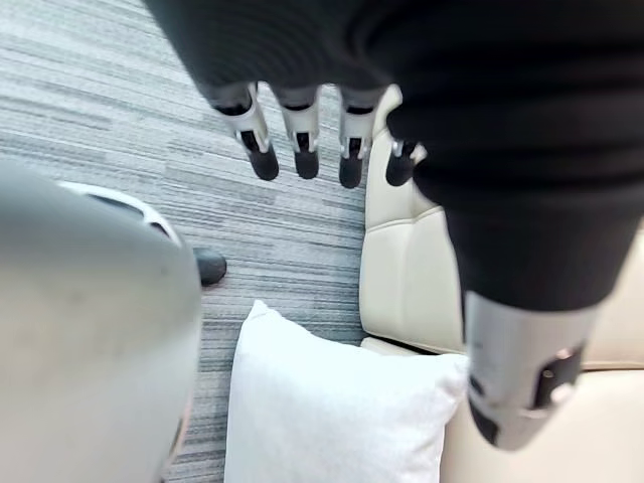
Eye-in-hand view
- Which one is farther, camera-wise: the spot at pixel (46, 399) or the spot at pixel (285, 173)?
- The spot at pixel (285, 173)
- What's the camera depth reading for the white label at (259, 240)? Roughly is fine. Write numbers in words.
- Not visible
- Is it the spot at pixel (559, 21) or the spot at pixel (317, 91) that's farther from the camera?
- The spot at pixel (317, 91)
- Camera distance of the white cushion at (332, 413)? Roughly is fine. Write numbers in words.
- Thirty-three centimetres
